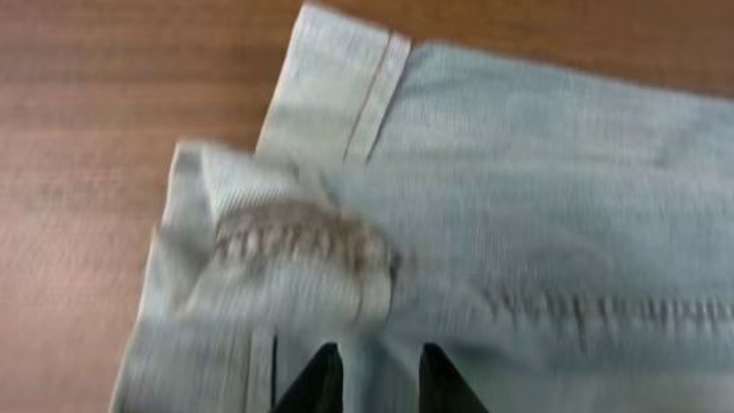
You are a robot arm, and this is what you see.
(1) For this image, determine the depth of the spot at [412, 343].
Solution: Estimated at 136 mm.
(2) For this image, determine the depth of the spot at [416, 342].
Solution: Estimated at 137 mm.
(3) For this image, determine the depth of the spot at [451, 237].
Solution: Estimated at 143 mm.
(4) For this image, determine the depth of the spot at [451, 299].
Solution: Estimated at 139 mm.
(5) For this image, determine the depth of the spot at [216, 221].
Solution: Estimated at 132 mm.
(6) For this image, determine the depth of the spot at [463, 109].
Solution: Estimated at 151 mm.
